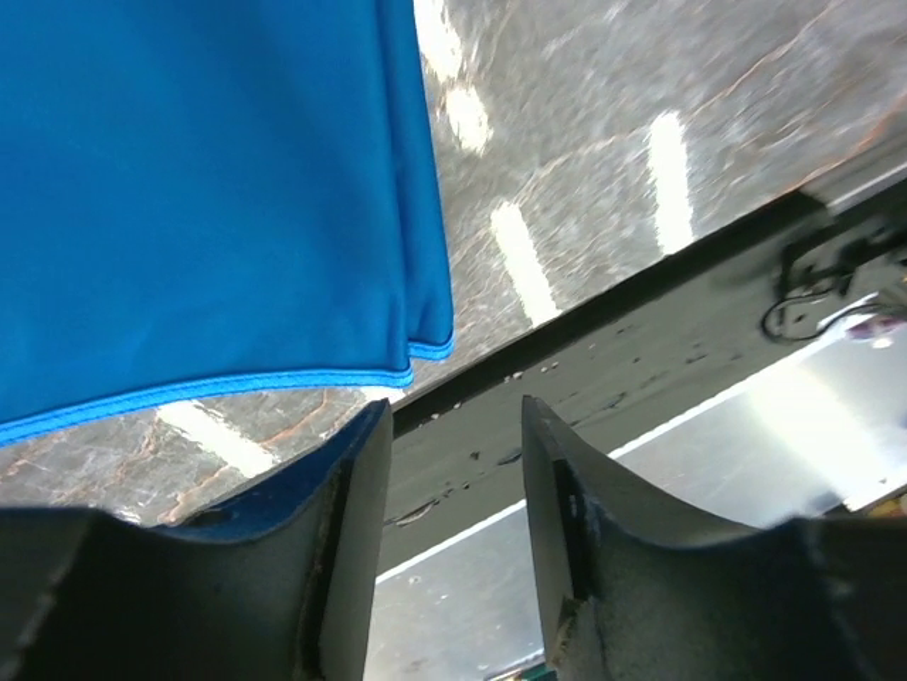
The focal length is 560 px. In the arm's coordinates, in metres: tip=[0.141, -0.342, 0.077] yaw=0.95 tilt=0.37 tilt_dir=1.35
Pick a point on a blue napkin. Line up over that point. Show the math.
Blue napkin: pixel (221, 227)
Where the gripper would land: (397, 287)
Gap right in the picture ≈ -0.050 m
Gap up in the picture ≈ 0.028 m
Picture right, in the arm's axes = (cos(yaw), sin(yaw)) = (cos(0.95), sin(0.95)) = (0.582, 0.813)
Picture up, in the arm's axes = (-sin(yaw), cos(yaw)) = (-0.813, 0.582)
Move = gap right × picture right + gap up × picture up = -0.050 × (0.582, 0.813) + 0.028 × (-0.813, 0.582) = (-0.052, -0.024) m
New position = tip + move = (0.141, -0.342) + (-0.052, -0.024) = (0.089, -0.366) m
Distance to move = √((-0.052)² + (-0.024)²) = 0.057 m
Already lined up (within 0.02 m)? 0.057 ≥ 0.02, so no
